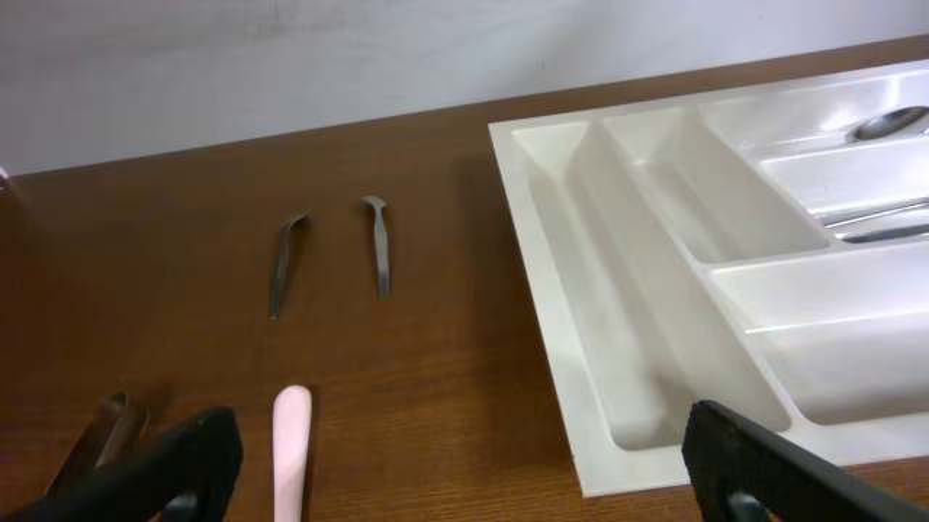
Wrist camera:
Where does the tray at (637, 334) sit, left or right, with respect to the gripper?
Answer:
To grasp the tray at (637, 334), the jaws have to slide right.
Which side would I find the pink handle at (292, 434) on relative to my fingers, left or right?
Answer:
With respect to the fingers, the pink handle at (292, 434) is located on the left.
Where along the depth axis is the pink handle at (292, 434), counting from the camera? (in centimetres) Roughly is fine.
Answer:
The pink handle at (292, 434) lies at roughly 26 cm from the camera.
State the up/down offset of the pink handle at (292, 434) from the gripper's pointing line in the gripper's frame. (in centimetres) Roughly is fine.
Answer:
For the arm to point straight at the pink handle at (292, 434), its up/down shift in the gripper's own frame is 13 cm down.
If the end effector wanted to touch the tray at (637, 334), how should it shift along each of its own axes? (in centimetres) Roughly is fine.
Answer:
The TCP reaches the tray at (637, 334) after a tool-frame translation of 11 cm right, 10 cm down and 17 cm forward.
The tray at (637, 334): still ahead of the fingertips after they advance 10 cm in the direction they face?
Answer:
yes
